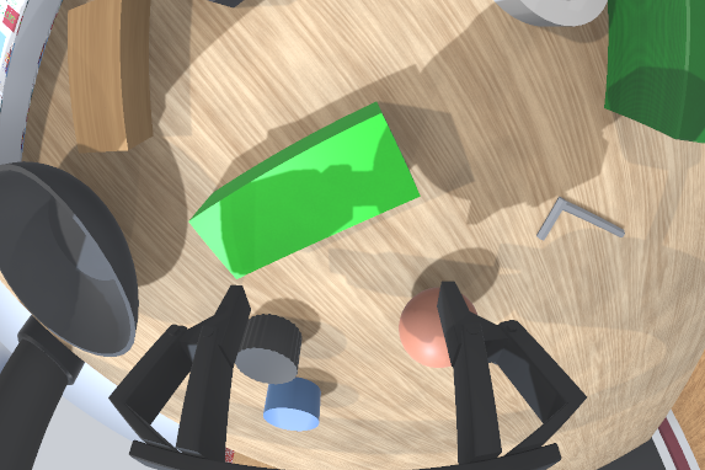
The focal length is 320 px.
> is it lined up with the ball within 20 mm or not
no
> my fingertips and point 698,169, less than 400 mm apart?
yes
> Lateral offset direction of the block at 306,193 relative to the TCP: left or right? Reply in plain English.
Left, no doubt.
